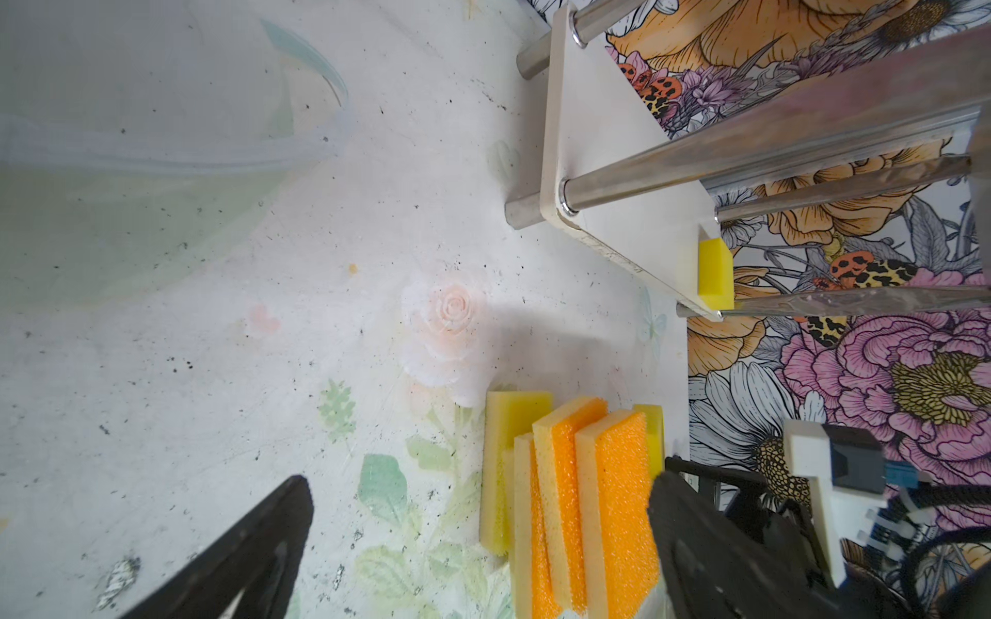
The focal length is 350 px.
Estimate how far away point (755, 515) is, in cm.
29.9
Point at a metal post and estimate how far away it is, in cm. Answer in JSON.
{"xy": [528, 65], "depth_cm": 35.9}
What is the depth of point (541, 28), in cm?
40.3
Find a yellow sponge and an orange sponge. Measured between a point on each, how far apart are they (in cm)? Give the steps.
Yellow sponge: at (714, 252), depth ≈ 52.6 cm
Orange sponge: at (610, 443), depth ≈ 22.2 cm
Offset in the image plane ≈ 30.8 cm
Depth offset = 52.6 − 22.2 = 30.4 cm
Total distance = √(offset in the image plane² + depth offset²) = √(30.8² + 30.4²) = 43.3 cm
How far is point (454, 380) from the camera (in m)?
0.276
